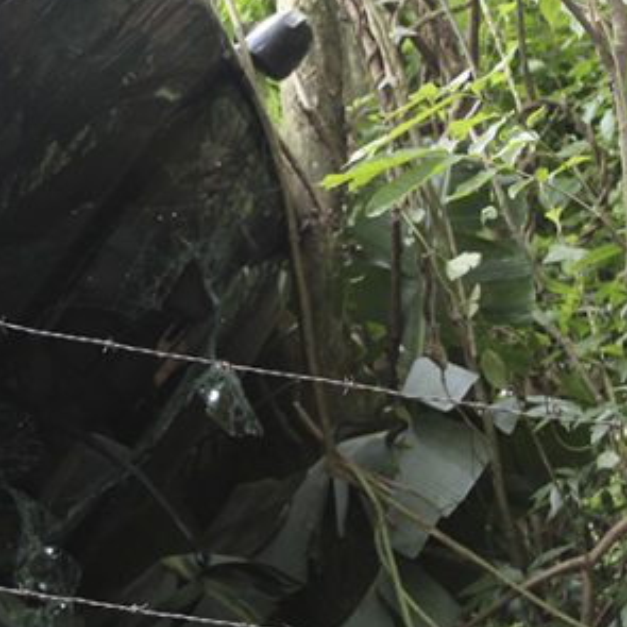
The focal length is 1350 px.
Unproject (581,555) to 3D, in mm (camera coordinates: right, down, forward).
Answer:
(487, 440, 2560)

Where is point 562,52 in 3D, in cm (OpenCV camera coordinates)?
(71, -75, 391)

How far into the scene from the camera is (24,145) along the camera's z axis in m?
2.23

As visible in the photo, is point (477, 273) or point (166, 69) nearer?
point (166, 69)

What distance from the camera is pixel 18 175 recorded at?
2246 mm

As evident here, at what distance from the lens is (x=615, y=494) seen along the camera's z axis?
9.99 feet

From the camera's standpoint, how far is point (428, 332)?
3.00 metres

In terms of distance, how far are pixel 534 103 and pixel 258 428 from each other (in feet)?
2.65

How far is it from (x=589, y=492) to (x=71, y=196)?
1206 millimetres

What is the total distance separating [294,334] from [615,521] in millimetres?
796

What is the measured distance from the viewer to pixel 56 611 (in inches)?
95.8

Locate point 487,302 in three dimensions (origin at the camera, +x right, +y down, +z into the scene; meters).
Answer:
(0.37, -0.02, 2.96)

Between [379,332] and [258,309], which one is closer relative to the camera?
[258,309]

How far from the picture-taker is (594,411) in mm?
2655

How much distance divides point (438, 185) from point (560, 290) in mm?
339

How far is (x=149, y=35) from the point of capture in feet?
7.57

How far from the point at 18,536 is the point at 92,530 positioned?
0.54 feet

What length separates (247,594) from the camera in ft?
8.48

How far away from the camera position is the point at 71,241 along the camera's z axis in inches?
94.4

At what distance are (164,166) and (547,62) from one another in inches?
72.4

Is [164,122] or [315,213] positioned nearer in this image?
[164,122]
